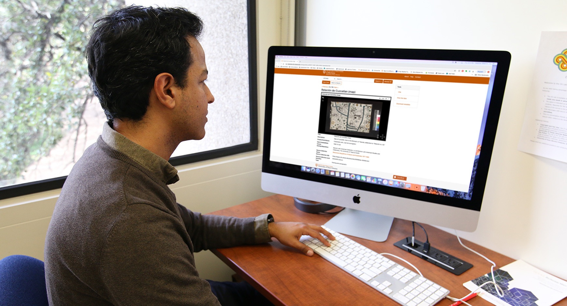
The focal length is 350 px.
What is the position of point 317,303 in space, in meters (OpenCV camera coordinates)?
(0.08, 0.34, 0.78)

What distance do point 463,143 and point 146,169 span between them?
0.78 meters

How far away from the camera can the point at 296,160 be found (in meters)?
1.12

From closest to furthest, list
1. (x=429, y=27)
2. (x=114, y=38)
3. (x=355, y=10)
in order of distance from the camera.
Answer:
(x=114, y=38)
(x=429, y=27)
(x=355, y=10)

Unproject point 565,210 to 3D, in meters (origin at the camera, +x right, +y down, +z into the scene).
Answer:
(0.72, 0.15, 0.89)

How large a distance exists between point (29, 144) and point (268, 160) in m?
0.79

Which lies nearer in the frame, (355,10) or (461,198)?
(461,198)

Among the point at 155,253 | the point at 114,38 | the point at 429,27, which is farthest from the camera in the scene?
the point at 429,27

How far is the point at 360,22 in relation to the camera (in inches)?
52.1

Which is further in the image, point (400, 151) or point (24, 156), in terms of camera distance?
point (24, 156)

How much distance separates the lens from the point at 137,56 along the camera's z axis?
74 cm

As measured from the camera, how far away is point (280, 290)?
0.82m

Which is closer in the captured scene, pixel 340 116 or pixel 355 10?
pixel 340 116

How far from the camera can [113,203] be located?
2.10ft

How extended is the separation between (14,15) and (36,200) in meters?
0.58

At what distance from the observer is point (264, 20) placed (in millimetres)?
1546

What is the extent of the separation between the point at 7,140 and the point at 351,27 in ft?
4.11

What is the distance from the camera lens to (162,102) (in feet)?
2.58

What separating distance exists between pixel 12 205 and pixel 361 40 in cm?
130

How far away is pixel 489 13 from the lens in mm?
985

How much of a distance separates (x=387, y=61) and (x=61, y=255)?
0.89 meters

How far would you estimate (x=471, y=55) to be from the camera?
87 cm

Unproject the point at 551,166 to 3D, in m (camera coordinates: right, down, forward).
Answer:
(0.70, 0.04, 0.90)
